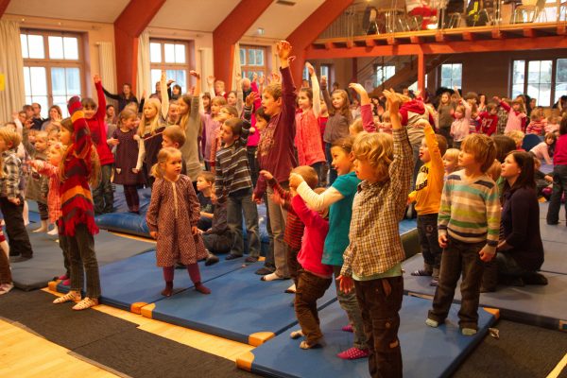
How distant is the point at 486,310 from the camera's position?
3.90m

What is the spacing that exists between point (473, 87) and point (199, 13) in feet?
34.2

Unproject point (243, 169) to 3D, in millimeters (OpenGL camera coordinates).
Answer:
(-355, 171, -5105)

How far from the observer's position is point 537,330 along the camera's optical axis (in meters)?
3.76

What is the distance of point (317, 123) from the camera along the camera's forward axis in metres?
5.61

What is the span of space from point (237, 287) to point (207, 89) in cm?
1184

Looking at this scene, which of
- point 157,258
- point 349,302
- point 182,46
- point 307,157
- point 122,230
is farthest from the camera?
point 182,46

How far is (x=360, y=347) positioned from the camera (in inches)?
130

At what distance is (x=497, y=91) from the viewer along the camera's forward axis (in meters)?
20.0

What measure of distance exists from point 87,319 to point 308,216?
2.01 metres

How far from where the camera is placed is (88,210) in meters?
4.34

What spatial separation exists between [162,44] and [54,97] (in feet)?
11.1

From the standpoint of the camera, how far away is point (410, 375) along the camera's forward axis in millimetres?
3049

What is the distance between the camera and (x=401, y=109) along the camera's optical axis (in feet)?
10.0

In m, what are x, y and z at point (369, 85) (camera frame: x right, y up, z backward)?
(3.12, 3.74, -20.86)

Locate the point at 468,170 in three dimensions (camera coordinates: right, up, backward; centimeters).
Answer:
(113, 11, -352)

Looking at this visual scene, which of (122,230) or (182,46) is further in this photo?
(182,46)

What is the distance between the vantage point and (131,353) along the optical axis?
3641 mm

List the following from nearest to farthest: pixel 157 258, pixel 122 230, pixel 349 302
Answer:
pixel 349 302
pixel 157 258
pixel 122 230

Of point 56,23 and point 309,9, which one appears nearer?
point 56,23

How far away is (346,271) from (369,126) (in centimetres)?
186

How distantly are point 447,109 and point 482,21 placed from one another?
4.88 meters

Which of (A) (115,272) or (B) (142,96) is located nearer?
(A) (115,272)
